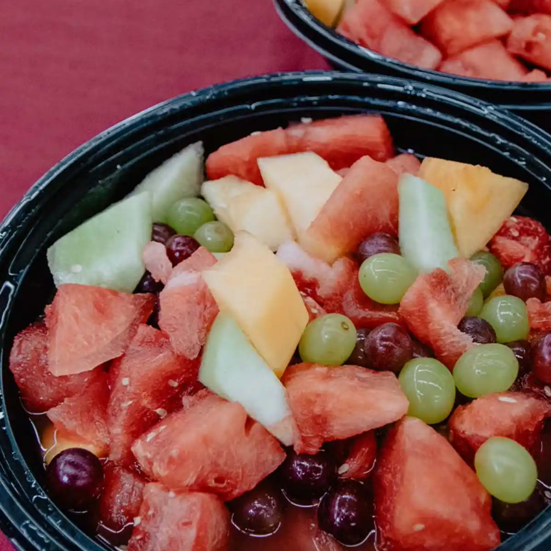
what is distance of the fruit salad seen at (313, 368) to the camera
Give it in millimeters.
Answer:
~364 mm
Quick check: how far is the green grape seen at (506, 469) from the fruit salad seen at (313, 368)? Give it in millimeters.
Answer:
~74 mm
the green melon piece seen at (105, 247), width
Give it in millimeters.
Answer:
~32 mm
What width must the gripper clear to close on the green grape seen at (506, 469)? Give it in millimeters.
Answer:
~18 mm
Does the cantaloupe chunk seen at (259, 299) have a width larger than 60 mm? (yes/no)
Answer:
No
